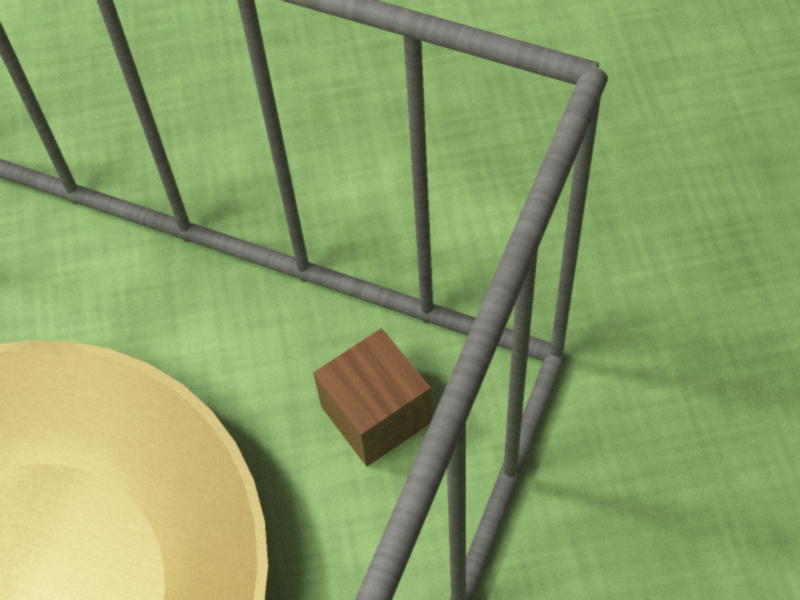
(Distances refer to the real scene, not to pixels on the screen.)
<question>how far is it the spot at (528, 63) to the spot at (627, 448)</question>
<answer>16.0 cm.</answer>
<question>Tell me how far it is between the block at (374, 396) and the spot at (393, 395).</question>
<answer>0.6 cm.</answer>
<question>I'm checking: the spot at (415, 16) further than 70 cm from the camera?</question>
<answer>Nope.</answer>
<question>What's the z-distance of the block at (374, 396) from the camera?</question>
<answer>39.9 cm.</answer>
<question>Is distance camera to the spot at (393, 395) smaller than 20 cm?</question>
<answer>Nope.</answer>
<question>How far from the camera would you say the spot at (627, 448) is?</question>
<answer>41.5 cm.</answer>
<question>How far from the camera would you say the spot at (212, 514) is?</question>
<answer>39.4 cm.</answer>
